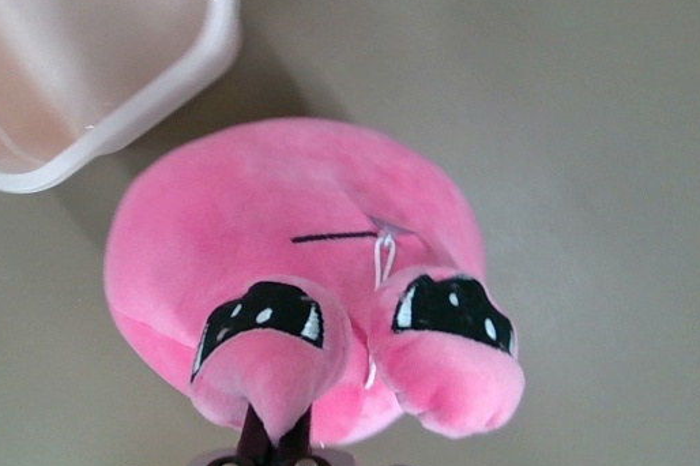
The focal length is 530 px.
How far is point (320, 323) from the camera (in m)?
0.16
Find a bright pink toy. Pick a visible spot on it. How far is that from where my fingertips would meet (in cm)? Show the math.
Where the fingertips would meet: pixel (280, 425), depth ~ 16.4 cm
Bright pink toy: pixel (294, 259), depth ~ 19.8 cm
Forward = object depth - fingertip depth = 19.8 - 16.4 = 3.4 cm
Right of the fingertips ~ 0.3 cm
Down from the fingertips ~ -5.0 cm
Straight-line distance = sqrt(forward**2 + right**2 + down**2) = sqrt(3.4**2 + 0.3**2 + (-5.0)**2) = 6.1 cm
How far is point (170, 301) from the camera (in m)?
0.21
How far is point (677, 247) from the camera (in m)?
0.47
